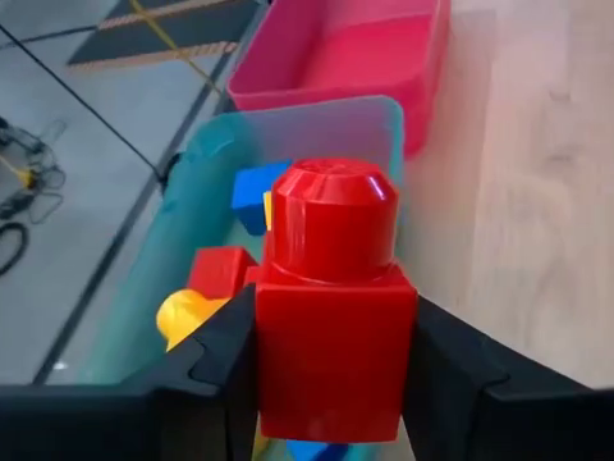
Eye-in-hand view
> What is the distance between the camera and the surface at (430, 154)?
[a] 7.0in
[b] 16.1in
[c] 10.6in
c
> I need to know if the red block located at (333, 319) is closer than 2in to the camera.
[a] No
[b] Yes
a
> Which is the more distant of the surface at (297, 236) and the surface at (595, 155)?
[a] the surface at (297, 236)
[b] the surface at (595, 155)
b
